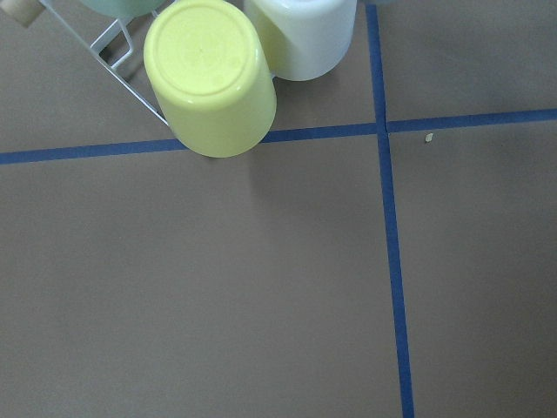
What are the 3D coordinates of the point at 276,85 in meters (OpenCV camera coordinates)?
(-0.002, -0.110, 0.353)

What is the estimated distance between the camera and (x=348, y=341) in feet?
1.12

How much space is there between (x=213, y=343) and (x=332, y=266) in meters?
0.12

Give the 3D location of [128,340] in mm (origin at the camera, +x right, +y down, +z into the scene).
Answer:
(-128, 110, 345)

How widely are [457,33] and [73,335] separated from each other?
0.42 metres

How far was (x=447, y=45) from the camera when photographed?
0.35 m

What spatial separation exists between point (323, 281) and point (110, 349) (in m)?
0.19

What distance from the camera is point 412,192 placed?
34.8cm

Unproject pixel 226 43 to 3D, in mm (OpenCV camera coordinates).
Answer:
(-25, -81, 195)

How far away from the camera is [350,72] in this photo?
35.3 centimetres

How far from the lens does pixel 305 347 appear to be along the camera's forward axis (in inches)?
13.51

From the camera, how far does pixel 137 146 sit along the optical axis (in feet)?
1.15

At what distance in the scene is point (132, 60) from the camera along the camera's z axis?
1.165ft

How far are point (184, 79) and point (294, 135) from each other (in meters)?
0.17

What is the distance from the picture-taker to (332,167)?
349 mm

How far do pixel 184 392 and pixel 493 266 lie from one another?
28.4cm

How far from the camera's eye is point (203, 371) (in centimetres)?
34.3

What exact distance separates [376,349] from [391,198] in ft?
0.42
